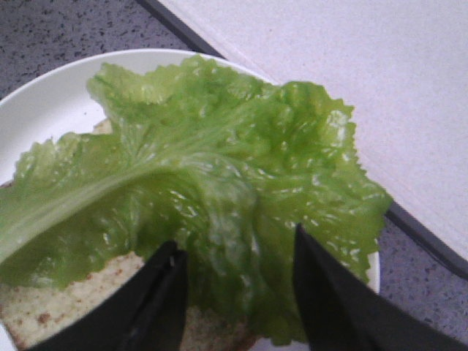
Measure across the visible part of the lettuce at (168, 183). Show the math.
Physical size ~ 13.5 cm
Edge pixels: (25, 152), (379, 231)
Apparent size = sqrt((379 - 25)**2 + (231 - 152)**2) = 363 px
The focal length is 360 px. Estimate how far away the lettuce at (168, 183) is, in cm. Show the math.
Distance = focal length * physical size / apparent size = 360 * 13.5 / 363 = 13.4 cm
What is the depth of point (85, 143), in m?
0.135
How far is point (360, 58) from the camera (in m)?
0.207
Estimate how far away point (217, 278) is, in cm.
12.1
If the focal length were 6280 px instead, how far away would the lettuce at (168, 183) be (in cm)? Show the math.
Distance = focal length * physical size / apparent size = 6280 * 13.5 / 363 = 233.6 cm
